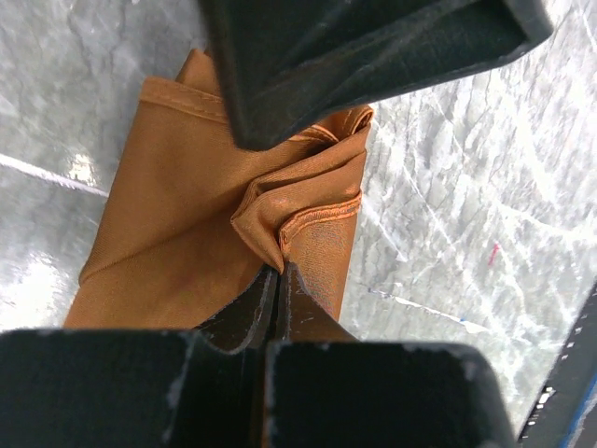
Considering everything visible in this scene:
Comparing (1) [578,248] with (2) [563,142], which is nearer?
(2) [563,142]

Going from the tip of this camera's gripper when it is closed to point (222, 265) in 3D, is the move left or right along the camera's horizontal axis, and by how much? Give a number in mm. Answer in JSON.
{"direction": "left", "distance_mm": 24}

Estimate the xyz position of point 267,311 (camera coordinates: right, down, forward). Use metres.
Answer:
(-0.008, 0.022, 0.093)

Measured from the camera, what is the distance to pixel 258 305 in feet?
0.312

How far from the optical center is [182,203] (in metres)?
0.135

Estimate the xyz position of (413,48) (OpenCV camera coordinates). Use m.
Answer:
(0.025, -0.039, 0.079)

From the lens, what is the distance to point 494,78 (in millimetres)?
199

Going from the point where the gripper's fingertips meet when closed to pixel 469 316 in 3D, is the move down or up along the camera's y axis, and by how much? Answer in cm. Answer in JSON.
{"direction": "down", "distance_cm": 4.1}

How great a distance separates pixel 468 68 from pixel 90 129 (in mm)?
122

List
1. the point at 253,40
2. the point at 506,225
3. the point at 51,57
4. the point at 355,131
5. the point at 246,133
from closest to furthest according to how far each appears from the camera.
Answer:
the point at 253,40
the point at 246,133
the point at 51,57
the point at 355,131
the point at 506,225

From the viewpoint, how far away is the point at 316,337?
0.077 m

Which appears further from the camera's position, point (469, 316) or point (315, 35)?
point (469, 316)

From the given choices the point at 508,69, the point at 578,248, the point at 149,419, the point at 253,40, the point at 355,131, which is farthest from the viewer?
the point at 578,248

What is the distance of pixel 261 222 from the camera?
0.431 feet

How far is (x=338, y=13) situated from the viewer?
6.5cm

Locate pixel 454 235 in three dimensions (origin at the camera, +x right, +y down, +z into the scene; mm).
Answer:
(93, 5, 214)

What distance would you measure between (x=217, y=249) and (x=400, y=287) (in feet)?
0.368

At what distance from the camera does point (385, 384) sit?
31 millimetres

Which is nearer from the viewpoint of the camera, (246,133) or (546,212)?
(246,133)

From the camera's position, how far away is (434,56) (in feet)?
0.252

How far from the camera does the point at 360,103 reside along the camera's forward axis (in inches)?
3.58

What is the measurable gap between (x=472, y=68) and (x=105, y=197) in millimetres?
126

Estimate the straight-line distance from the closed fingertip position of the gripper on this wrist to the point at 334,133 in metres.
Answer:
0.060

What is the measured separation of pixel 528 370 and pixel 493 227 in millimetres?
137

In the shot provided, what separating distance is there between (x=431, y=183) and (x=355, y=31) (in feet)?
0.481

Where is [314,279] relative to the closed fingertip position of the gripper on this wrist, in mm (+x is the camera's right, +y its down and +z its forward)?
(14, 6, 11)

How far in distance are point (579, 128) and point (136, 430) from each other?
0.301m
